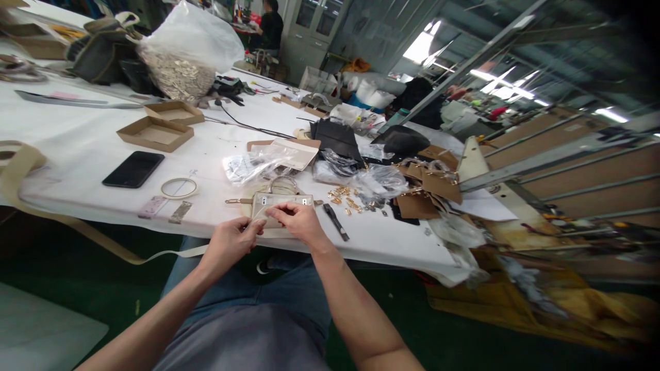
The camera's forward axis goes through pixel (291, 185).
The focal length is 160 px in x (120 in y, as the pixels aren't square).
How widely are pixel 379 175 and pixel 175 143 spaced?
74.3 cm

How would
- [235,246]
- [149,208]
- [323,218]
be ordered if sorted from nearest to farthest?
[235,246] → [149,208] → [323,218]

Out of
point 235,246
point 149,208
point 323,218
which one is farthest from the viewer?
point 323,218

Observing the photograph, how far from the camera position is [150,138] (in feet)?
1.727

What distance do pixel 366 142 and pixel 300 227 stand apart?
0.942 meters

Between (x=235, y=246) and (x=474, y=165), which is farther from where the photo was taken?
(x=474, y=165)

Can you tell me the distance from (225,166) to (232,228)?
308 mm

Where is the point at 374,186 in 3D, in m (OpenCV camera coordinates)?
(0.326, 0.007, 0.630)

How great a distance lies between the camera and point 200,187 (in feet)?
1.587

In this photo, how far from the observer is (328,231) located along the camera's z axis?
1.662 ft

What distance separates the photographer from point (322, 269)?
1.066ft

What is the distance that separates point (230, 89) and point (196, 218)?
101.1 centimetres

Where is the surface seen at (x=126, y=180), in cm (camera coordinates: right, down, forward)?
(-45.1, -1.6, 43.4)

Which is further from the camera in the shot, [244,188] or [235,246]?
[244,188]

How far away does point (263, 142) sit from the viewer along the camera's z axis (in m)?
0.678

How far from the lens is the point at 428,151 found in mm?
1225

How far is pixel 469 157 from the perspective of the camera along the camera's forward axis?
33.13 inches

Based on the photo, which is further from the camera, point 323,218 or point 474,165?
point 474,165

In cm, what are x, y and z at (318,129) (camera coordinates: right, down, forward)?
(13.8, -37.0, 80.8)

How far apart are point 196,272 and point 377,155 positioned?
968 mm

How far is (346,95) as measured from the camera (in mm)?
3147

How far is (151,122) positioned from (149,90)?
0.924 feet

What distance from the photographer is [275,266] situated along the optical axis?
2.918 feet
